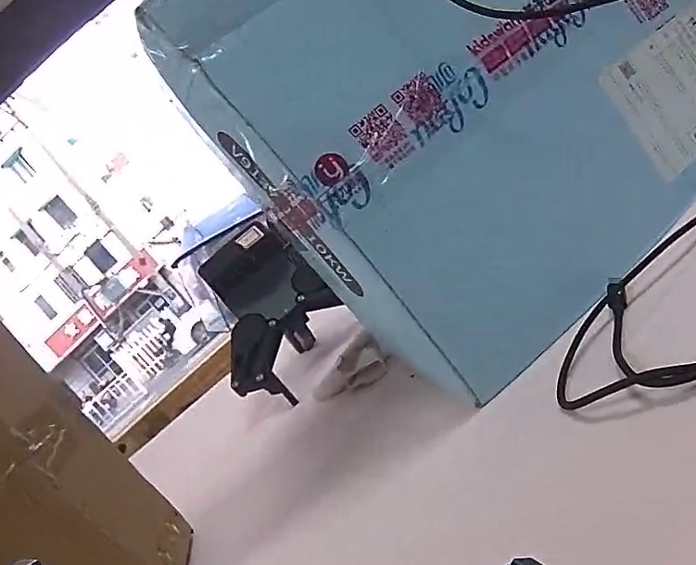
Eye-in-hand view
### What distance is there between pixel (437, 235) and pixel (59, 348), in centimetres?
375.1

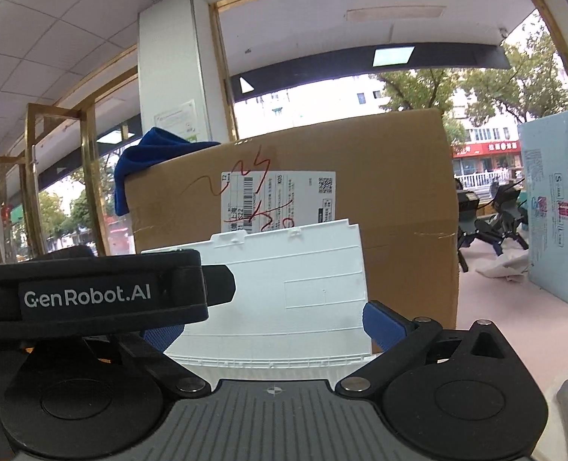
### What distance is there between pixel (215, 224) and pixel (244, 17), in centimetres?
278.0

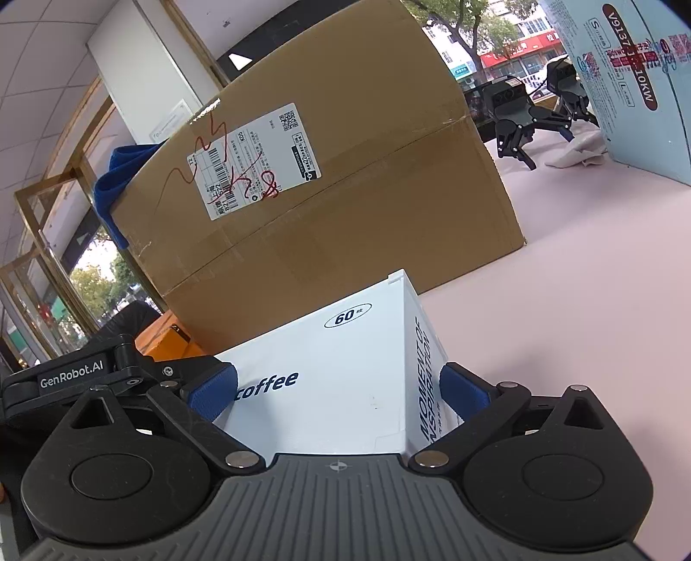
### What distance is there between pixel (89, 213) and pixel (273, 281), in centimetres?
427.6

